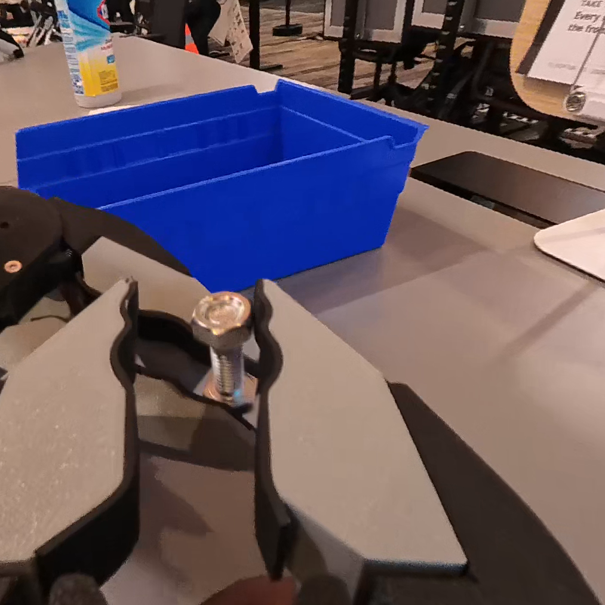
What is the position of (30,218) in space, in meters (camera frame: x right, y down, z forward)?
(-0.106, -0.033, 0.171)

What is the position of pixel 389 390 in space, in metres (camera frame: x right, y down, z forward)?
(0.015, 0.017, 0.098)

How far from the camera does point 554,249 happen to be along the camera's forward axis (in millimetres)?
448

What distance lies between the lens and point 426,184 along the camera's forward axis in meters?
0.565

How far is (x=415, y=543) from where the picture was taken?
0.068m

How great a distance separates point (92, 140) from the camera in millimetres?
441

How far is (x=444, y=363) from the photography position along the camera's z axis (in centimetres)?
33.3

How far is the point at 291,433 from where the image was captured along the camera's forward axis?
3.26 inches

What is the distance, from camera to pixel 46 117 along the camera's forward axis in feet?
2.633

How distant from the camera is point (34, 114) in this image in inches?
32.55

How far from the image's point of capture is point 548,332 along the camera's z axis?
0.365 m

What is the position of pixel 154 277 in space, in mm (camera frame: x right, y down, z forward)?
(-56, -9, 174)
